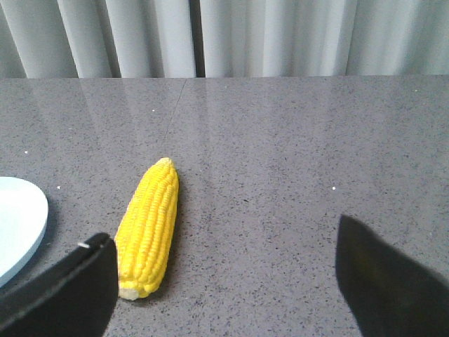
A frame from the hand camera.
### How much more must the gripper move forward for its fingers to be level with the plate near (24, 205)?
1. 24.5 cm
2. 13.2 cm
1. 24.5 cm

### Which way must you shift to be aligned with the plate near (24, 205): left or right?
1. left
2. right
1. left

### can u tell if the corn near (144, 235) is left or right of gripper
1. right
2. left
2. left

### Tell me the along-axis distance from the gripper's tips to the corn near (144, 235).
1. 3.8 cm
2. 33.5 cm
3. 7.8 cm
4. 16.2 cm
4. 16.2 cm

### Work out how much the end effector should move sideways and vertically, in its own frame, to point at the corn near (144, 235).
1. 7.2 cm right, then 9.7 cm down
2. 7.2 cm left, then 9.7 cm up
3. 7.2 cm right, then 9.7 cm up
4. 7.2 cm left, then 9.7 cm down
4. 7.2 cm left, then 9.7 cm down

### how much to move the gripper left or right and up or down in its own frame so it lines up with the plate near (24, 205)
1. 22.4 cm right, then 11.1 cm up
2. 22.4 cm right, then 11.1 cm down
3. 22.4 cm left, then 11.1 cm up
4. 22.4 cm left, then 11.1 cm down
4. 22.4 cm left, then 11.1 cm down

